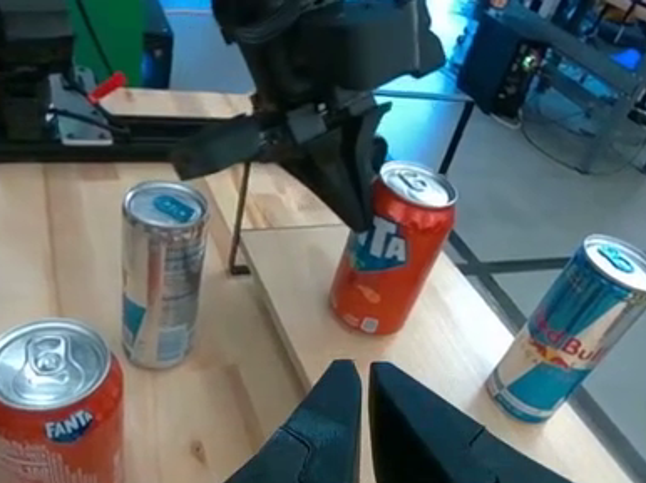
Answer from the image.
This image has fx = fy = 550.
> how long the red-orange can at <390, 253> in real life
0.128 m.
> In this image, is the silver can at <164, 208> narrower than 0.03 m? Return a boolean.
False
> Does the red-orange can at <390, 253> measure wider than 0.02 m across? Return a boolean.
True
> How much distance separates the camera from the red-orange can at <390, 253>?
0.368 m.
